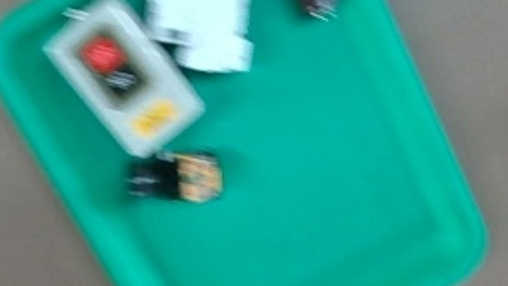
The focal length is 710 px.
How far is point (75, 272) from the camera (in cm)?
55.9
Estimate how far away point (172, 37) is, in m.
0.475
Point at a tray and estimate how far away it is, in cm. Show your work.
Pixel: (346, 219)
Endpoints: (82, 233), (404, 48)
Size in pixels = √((404 − 82)² + (233 − 48)²) = 371 px
True size ≈ 26.5 cm
Distance from the camera = focal length × true size / size in pixels = 710 × 26.5 / 371 = 50.7 cm
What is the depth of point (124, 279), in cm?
53.3
